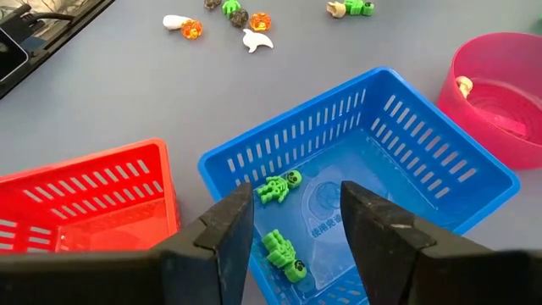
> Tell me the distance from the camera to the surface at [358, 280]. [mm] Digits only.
161
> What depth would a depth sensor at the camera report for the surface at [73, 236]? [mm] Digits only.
198
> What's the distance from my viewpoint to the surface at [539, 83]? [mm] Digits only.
240
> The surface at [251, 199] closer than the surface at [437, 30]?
Yes.
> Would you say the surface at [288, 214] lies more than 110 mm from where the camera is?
Yes.
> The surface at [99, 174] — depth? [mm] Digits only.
177
